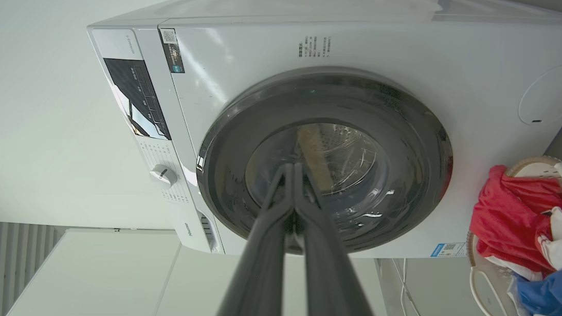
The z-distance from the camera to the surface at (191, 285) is 1.413 metres.
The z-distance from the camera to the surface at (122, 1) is 0.888 metres.
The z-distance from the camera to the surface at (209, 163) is 0.464 metres.
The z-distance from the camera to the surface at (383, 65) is 0.380 metres.
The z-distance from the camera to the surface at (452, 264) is 0.832 metres.
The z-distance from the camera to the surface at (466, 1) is 0.539 metres.
